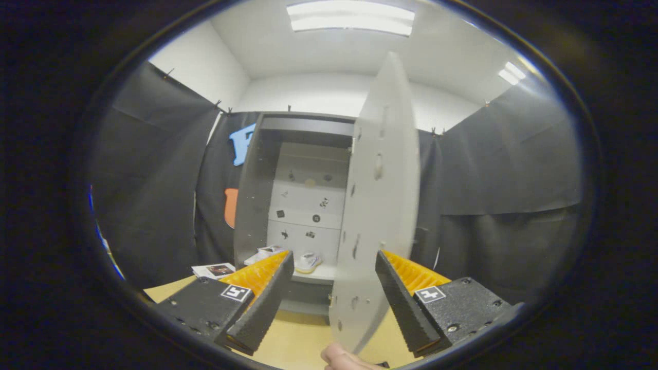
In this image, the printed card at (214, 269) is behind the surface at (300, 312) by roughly 17.9 centimetres.
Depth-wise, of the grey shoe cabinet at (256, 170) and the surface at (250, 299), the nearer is the surface at (250, 299).
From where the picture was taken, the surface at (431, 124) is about 119.6 centimetres away.
